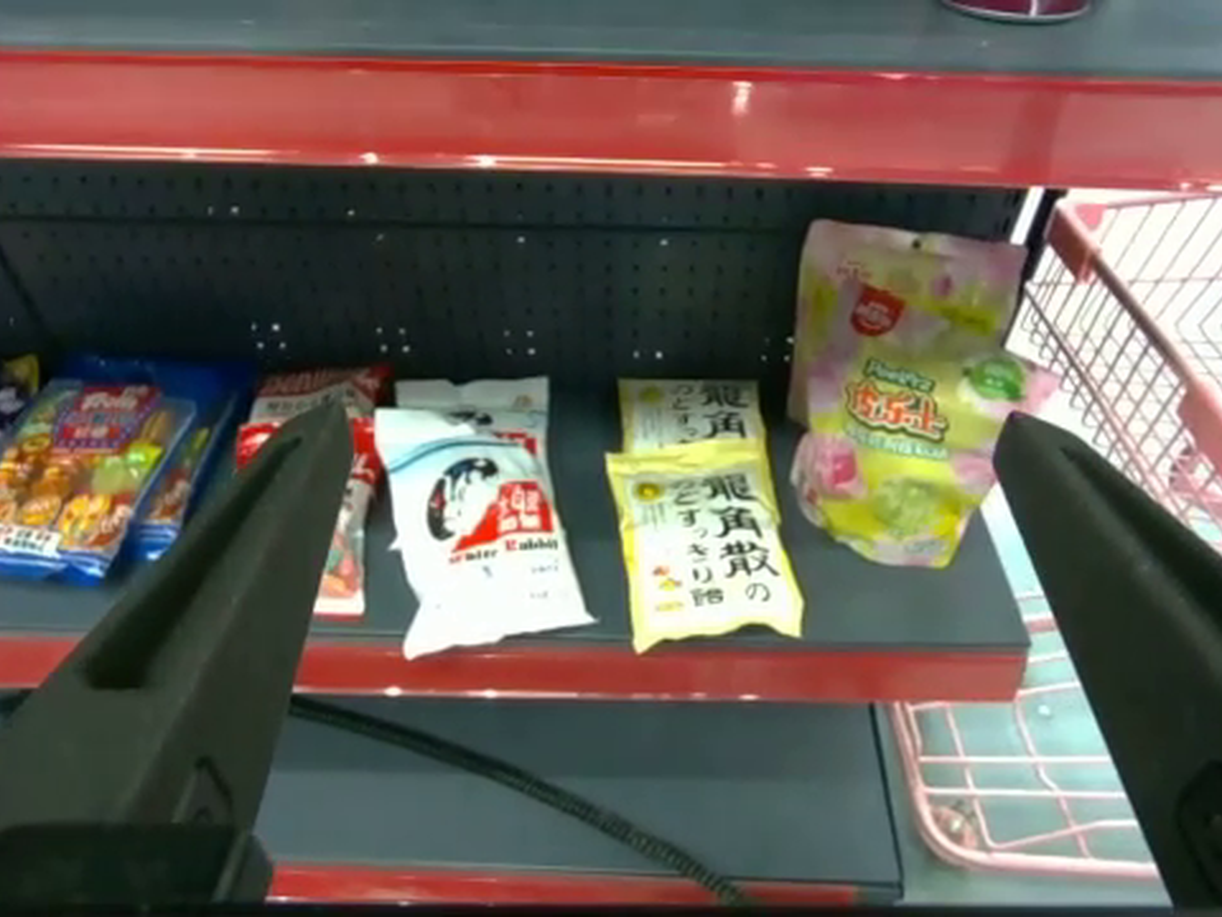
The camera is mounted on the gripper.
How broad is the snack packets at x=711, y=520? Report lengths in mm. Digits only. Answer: 115
